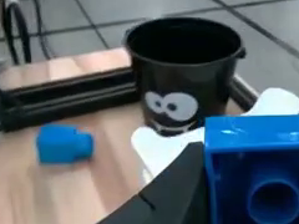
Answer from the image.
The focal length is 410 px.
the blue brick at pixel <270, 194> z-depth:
9.5 centimeters
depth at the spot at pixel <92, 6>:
331.0 centimeters
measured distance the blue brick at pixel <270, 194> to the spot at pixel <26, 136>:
48.6 centimeters
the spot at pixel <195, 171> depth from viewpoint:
8.9 centimeters
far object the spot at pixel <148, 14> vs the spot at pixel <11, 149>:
the spot at pixel <148, 14>
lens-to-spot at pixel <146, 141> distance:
40.1 centimeters
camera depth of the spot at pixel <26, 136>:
54.7 centimeters
